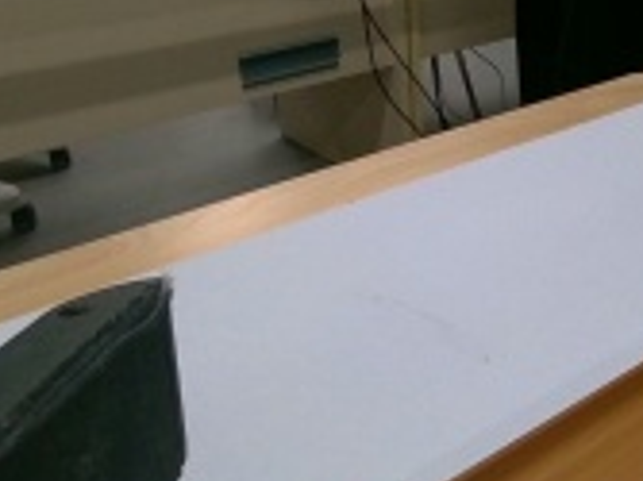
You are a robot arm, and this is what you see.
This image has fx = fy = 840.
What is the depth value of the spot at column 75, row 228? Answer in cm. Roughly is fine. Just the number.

186

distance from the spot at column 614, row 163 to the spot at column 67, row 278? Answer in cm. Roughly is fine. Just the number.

33

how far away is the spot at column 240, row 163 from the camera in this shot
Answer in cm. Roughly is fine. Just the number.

212

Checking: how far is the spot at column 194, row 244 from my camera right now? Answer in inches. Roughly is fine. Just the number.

19

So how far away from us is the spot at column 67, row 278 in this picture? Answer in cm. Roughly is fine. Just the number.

47

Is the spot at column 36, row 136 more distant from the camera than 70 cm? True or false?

true

